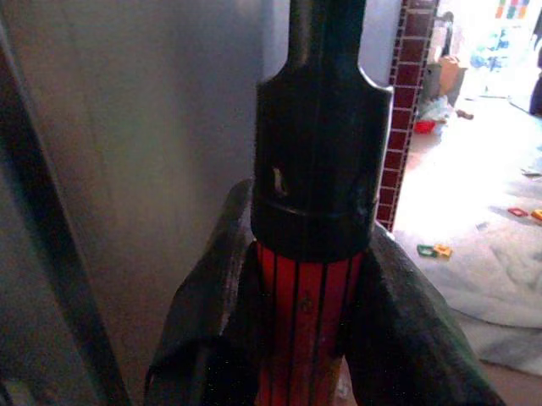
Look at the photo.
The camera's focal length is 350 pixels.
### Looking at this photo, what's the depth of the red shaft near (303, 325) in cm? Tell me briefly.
The red shaft near (303, 325) sits 6.7 centimetres from the camera.

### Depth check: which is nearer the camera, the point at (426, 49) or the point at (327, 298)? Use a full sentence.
In the depth comparison of the point at (426, 49) and the point at (327, 298), the closer one is the point at (327, 298).

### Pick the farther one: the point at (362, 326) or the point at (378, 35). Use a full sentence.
Looking at the point at (362, 326) and the point at (378, 35), the one further back is the point at (378, 35).

